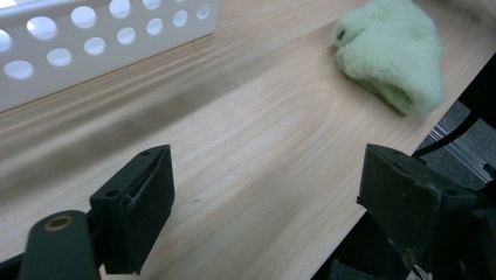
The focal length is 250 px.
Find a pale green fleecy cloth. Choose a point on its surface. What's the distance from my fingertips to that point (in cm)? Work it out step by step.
Where the fingertips would meet: at (269, 156), depth ≈ 11.4 cm
Pale green fleecy cloth: at (385, 34), depth ≈ 16.2 cm
Ahead = object depth - fingertip depth = 16.2 - 11.4 = 4.8 cm
Right of the fingertips ≈ 7.9 cm
Down from the fingertips ≈ -7.6 cm
Total distance = √(ahead² + right² + down²) = √(4.8² + 7.9² + (-7.6)²) = 12.0 cm
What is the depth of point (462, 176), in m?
1.181
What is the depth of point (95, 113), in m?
0.123
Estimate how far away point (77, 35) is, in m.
0.104
